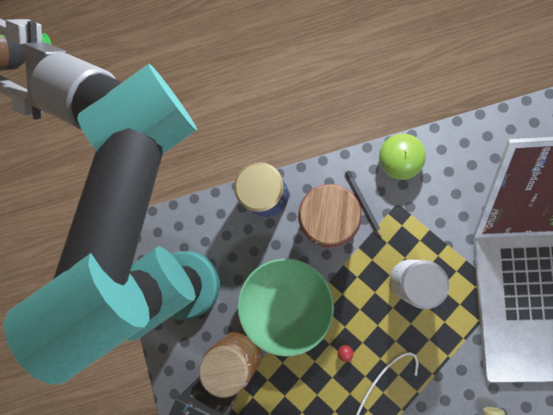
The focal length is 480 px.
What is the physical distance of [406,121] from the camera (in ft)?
5.699

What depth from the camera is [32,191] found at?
1862 millimetres

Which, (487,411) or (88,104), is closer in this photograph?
(88,104)

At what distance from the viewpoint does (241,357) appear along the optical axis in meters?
0.660

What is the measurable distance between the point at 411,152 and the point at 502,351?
0.338 metres

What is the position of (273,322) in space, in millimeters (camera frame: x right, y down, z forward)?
(-5, 189, 791)

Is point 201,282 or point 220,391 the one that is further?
point 201,282

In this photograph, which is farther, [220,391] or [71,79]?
[220,391]

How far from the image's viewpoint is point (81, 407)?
1.759m

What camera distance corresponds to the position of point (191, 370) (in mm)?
803

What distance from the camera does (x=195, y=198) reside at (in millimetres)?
831

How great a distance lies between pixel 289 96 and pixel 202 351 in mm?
1198

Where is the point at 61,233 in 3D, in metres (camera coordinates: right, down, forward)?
(-0.818, 0.099, 1.833)

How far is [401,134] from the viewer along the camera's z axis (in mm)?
754

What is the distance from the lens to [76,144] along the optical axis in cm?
186.2

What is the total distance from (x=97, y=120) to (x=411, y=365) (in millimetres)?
593

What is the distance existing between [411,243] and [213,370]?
0.371 m
